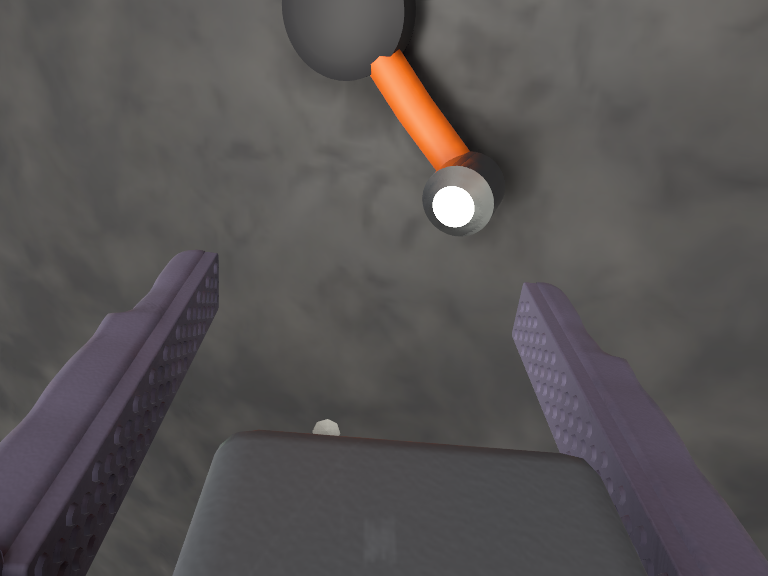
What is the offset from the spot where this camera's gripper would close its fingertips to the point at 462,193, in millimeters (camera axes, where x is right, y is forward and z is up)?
(33, 59, 37)

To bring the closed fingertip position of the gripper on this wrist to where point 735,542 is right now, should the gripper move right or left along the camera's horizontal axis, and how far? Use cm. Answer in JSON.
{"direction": "right", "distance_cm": 5.3}

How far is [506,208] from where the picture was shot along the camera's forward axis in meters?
0.267

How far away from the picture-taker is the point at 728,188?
23.3cm

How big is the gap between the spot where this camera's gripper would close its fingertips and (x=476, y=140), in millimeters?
118

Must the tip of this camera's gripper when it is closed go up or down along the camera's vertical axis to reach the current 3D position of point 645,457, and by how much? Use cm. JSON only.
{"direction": "down", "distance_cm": 2.6}

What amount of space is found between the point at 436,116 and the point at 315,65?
5.5cm

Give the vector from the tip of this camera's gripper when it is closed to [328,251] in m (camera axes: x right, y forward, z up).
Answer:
(-0.024, 0.141, 0.020)

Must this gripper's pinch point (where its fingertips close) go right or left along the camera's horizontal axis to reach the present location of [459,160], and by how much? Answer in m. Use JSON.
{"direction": "right", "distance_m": 0.033}

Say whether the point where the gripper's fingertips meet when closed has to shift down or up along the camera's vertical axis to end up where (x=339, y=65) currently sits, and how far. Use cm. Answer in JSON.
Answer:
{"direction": "up", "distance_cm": 9.1}

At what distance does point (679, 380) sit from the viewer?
27.3 cm

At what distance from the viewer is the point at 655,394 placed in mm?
280

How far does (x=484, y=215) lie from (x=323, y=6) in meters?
0.102

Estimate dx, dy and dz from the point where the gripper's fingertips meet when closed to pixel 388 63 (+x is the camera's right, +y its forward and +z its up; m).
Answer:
(0.006, 0.073, 0.089)

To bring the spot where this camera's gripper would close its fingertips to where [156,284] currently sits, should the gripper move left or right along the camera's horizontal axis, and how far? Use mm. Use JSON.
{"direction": "left", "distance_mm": 49}

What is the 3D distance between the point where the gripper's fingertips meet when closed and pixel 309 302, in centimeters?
16.3

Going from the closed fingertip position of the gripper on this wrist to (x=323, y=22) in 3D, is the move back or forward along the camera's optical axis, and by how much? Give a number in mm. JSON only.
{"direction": "forward", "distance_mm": 73}

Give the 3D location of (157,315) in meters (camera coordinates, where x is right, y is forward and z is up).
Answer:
(-0.046, 0.127, -0.006)

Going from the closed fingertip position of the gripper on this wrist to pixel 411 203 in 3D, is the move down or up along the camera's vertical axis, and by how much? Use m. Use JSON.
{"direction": "up", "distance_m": 0.040}
